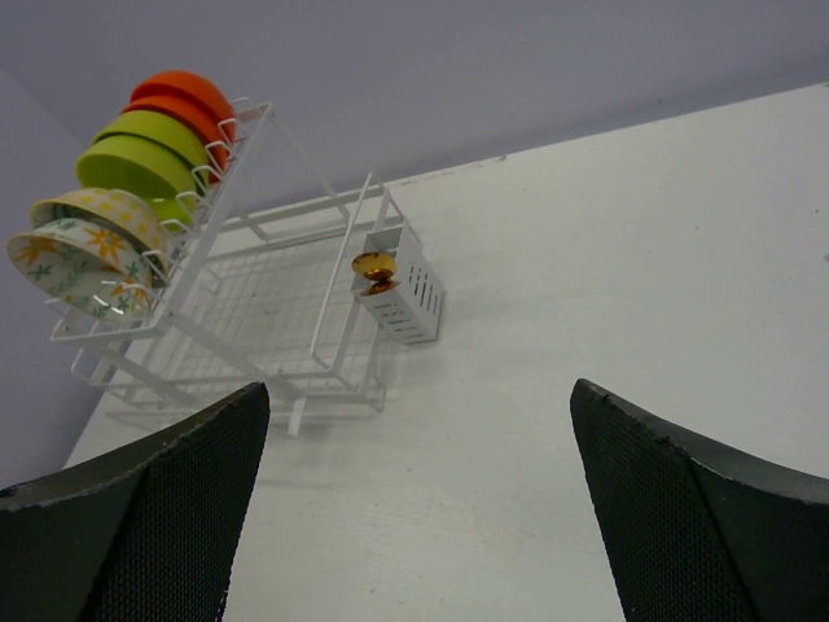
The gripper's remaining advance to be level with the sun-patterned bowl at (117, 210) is 26.4 cm.
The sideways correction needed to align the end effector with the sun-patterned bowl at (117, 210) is 26.2 cm to the left.
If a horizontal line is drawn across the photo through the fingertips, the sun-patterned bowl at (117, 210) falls above it.
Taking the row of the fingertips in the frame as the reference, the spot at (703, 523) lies below it.
